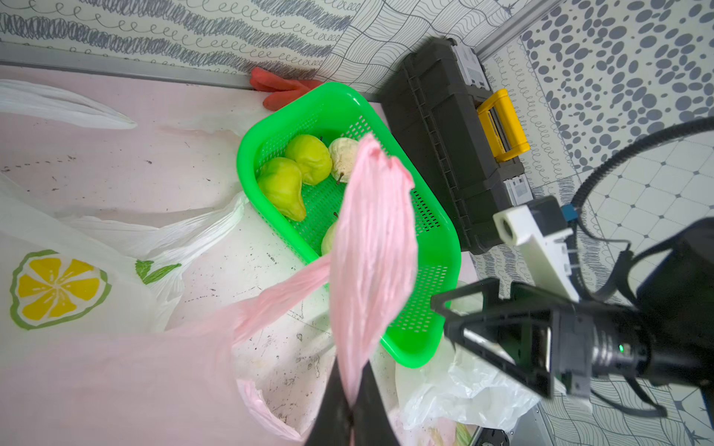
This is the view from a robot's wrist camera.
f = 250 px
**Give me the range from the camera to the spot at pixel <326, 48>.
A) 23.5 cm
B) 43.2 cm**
B

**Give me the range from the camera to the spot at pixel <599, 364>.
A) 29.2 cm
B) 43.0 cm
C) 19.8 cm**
C

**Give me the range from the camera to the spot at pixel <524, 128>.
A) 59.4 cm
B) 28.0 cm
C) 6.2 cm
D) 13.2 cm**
A

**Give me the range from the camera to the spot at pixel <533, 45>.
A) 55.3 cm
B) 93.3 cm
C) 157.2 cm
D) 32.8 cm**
A

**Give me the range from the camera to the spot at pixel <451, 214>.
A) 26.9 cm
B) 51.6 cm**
B

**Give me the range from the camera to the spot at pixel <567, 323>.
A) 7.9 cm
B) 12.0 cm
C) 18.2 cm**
C

